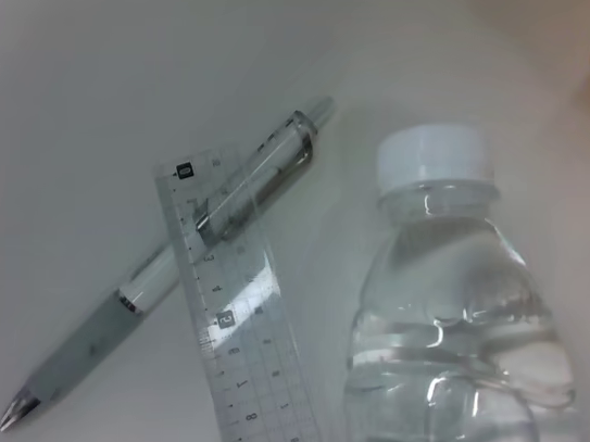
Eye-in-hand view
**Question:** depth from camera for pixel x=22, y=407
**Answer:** roughly 20.7 centimetres

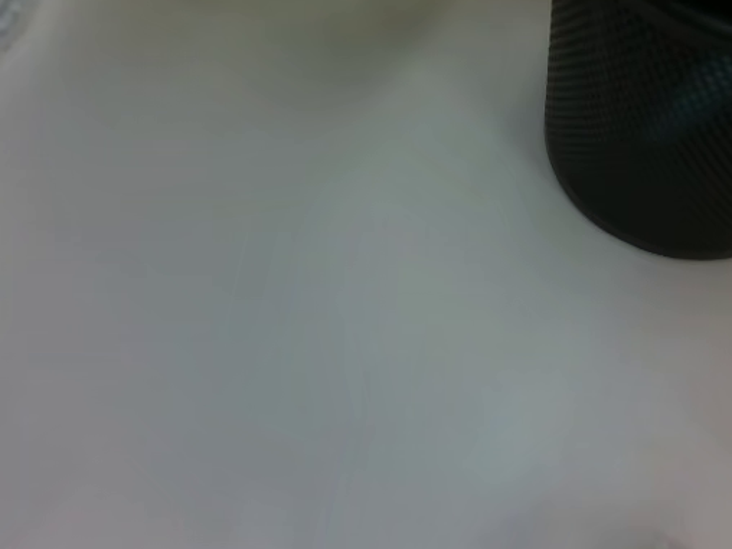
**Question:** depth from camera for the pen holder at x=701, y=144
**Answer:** roughly 17.5 centimetres

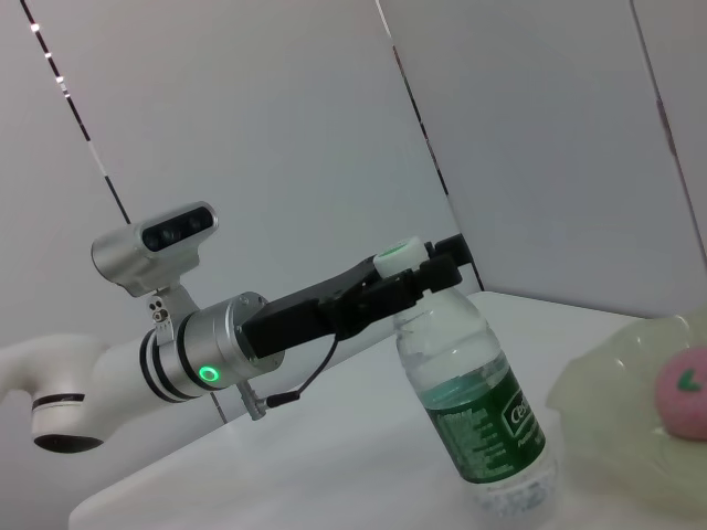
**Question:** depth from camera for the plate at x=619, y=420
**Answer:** roughly 49.3 centimetres

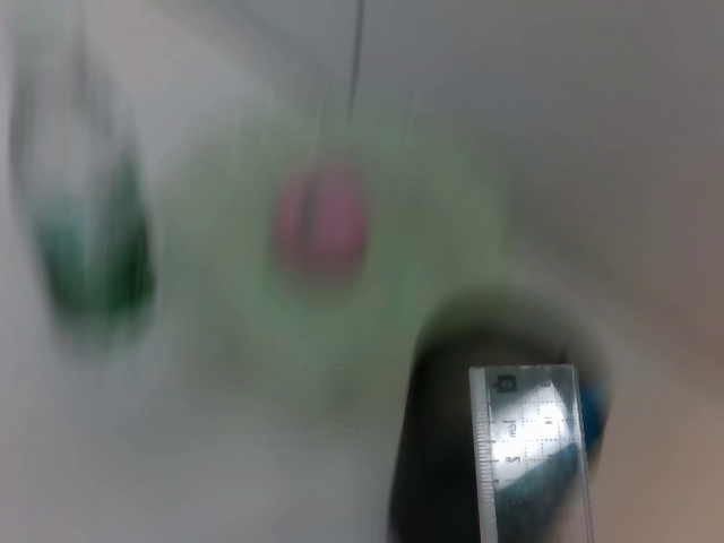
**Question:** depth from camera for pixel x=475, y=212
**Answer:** roughly 49.8 centimetres

